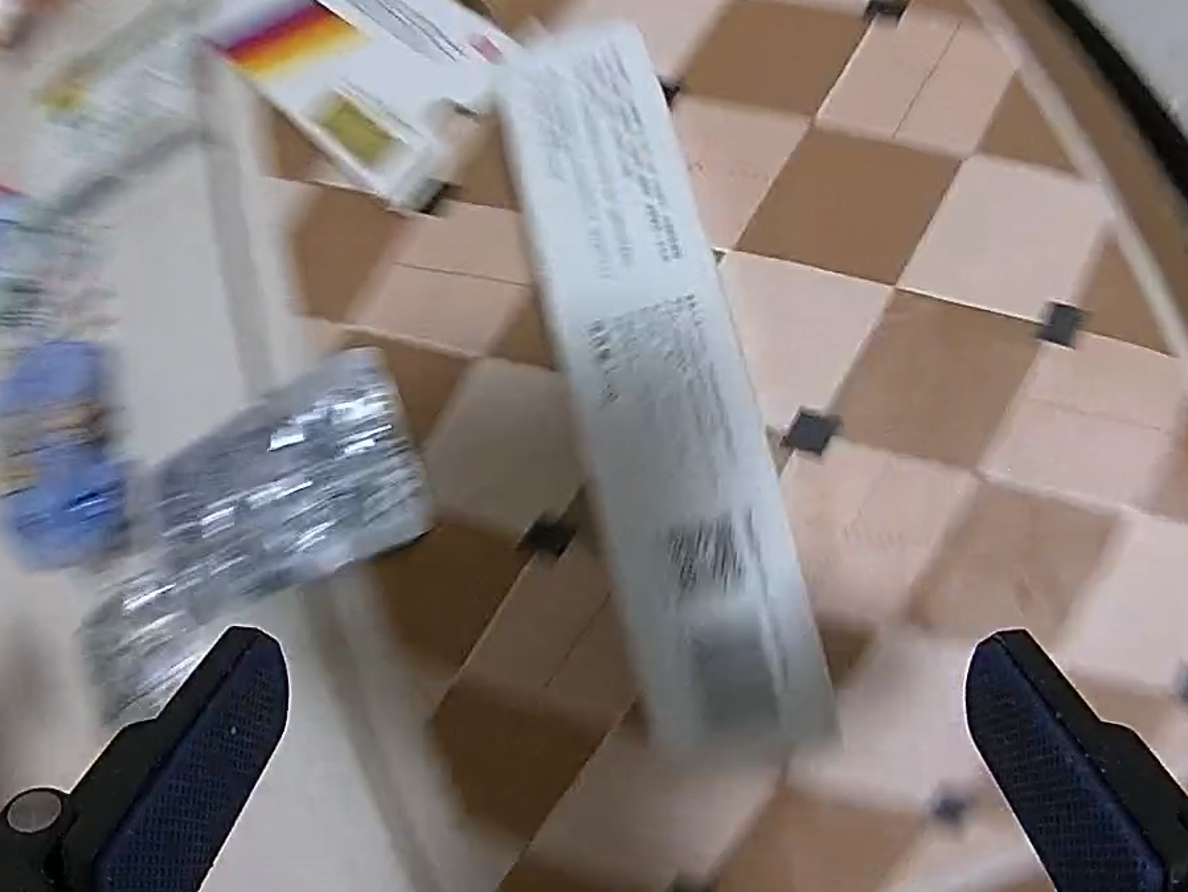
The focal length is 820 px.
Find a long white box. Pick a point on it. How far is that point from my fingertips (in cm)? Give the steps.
Where the fingertips would meet: pixel (637, 627), depth ≈ 12.9 cm
Long white box: pixel (659, 377), depth ≈ 23.4 cm
Ahead = object depth − fingertip depth = 23.4 − 12.9 = 10.5 cm
Right of the fingertips ≈ 0.7 cm
Down from the fingertips ≈ -4.3 cm
Total distance = √(ahead² + right² + down²) = √(10.5² + 0.7² + (-4.3)²) = 11.4 cm
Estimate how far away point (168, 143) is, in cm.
29.3
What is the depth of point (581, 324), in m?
0.241
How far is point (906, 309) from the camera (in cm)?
22.3
